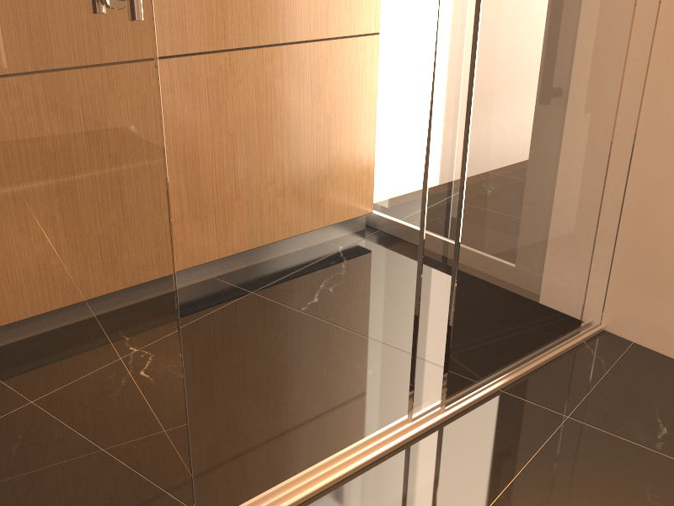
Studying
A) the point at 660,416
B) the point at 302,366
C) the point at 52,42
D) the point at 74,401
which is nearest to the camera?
the point at 52,42

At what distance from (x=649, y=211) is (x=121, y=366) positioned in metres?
1.87

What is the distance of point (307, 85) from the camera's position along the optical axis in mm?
3119

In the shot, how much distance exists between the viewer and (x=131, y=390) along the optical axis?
59.1 inches

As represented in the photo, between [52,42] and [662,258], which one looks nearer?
[52,42]

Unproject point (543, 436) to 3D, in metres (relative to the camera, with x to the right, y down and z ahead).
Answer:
(0.61, 0.54, 2.20)

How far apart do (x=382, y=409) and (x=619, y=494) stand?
2.31 ft

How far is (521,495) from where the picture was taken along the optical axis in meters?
1.96

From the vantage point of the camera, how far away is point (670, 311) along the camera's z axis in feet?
8.47

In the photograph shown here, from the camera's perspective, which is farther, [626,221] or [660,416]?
[626,221]

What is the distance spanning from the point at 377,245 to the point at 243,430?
1.50 meters

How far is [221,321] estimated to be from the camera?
2806 mm

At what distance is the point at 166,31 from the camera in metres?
2.62

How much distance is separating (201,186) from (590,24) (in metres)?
1.52

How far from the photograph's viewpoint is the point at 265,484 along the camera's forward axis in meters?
1.98

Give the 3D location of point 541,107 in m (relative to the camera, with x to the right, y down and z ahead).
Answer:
(0.56, -0.40, 2.10)

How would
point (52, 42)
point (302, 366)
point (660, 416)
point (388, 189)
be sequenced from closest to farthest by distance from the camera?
point (52, 42) → point (660, 416) → point (302, 366) → point (388, 189)

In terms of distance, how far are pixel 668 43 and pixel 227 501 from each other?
190cm

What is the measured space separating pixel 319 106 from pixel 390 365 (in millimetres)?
1227

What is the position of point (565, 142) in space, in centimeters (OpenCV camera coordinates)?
(67, -32, 224)

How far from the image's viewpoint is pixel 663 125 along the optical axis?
2.44 metres

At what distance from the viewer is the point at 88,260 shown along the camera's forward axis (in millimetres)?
1350

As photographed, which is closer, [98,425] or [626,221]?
[98,425]
